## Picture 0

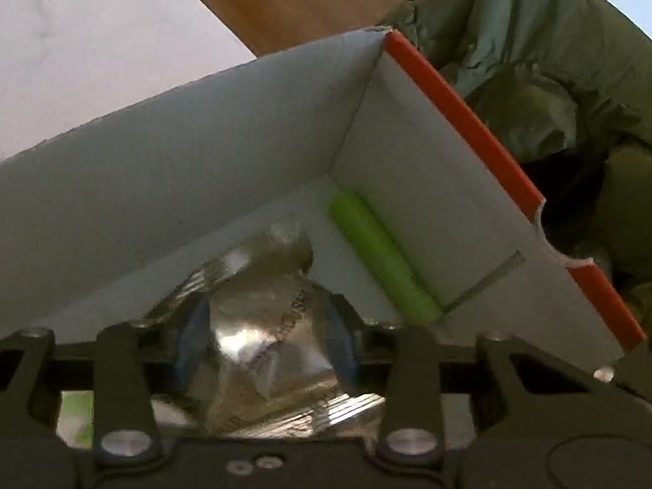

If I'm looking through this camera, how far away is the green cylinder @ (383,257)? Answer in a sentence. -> It's about 23.7 centimetres away.
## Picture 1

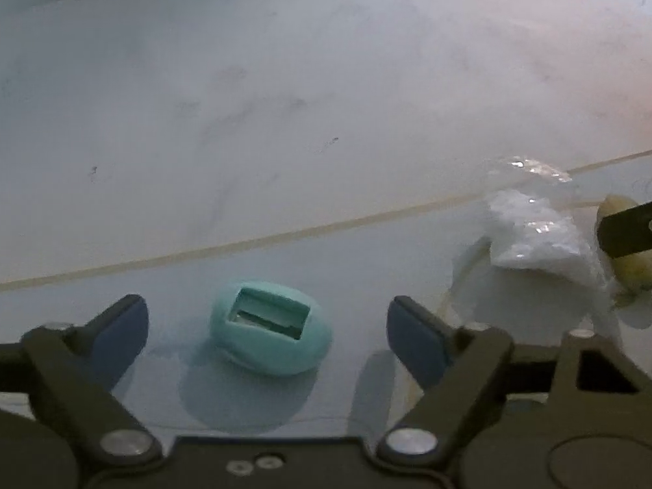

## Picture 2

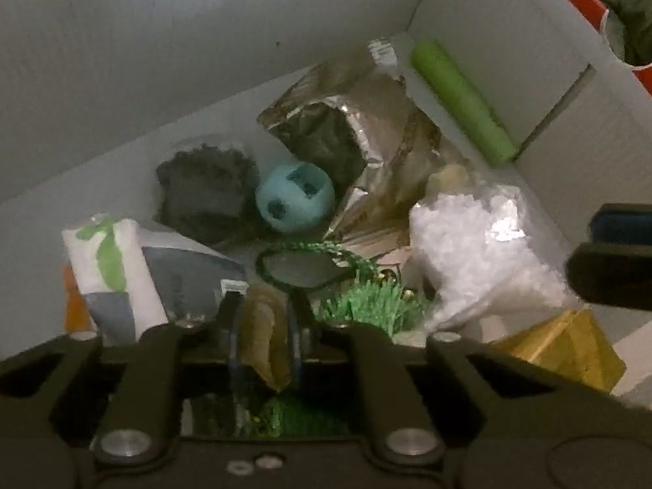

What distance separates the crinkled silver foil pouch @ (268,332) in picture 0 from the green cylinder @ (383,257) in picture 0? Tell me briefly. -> approx 7.7 centimetres
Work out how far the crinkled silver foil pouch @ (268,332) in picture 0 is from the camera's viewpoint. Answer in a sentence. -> It's 19.2 centimetres away.
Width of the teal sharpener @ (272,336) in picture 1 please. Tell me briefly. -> Approximately 3.9 centimetres.
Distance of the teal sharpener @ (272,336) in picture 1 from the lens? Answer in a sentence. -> The teal sharpener @ (272,336) in picture 1 sits about 14.3 centimetres away.
